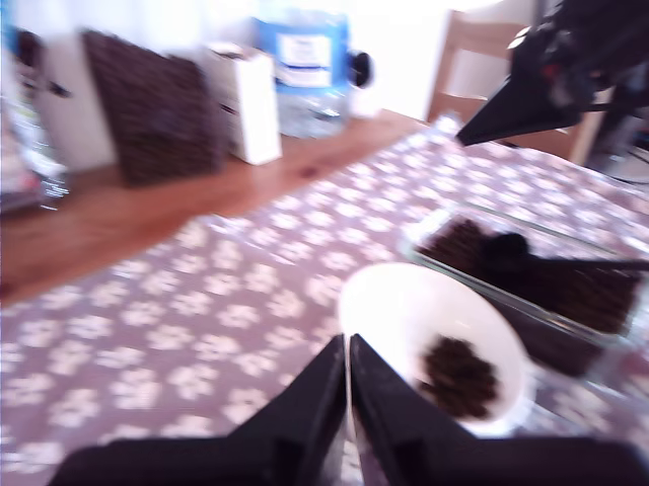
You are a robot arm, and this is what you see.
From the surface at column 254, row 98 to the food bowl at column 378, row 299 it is 17.0 inches.
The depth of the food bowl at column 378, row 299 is 12.5 inches.
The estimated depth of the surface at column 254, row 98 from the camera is 25.4 inches.
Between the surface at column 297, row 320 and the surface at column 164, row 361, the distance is 4.5 inches.
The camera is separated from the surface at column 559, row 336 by 13.3 inches.
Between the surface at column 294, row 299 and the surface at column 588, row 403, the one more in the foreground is the surface at column 588, row 403.
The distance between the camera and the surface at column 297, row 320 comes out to 16.3 inches.
